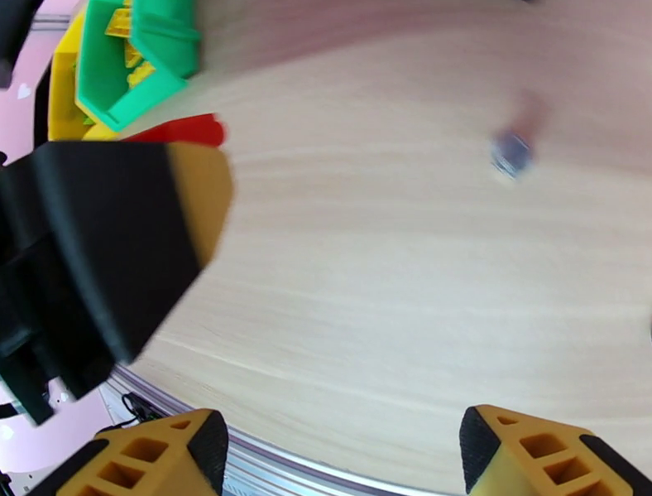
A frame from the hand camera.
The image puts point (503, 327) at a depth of 0.20 metres.
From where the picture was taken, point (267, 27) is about 0.23 metres away.
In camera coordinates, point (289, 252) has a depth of 0.26 metres.
